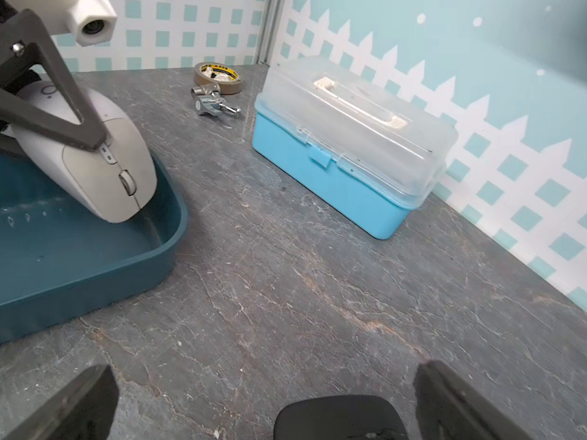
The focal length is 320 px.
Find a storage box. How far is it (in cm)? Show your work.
Location: (359, 144)
Edges: (259, 95), (430, 191)
Apparent size = sqrt((430 - 259)^2 + (191 - 95)^2) = 196 px
True size ≈ 25.6 cm
Depth = focal length * true size / apparent size = 320 * 25.6 / 196 = 41.8 cm
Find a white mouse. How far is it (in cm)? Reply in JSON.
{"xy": [108, 178], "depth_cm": 22.6}
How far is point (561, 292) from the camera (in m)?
0.49
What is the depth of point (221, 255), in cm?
35.4
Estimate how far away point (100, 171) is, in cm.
22.1
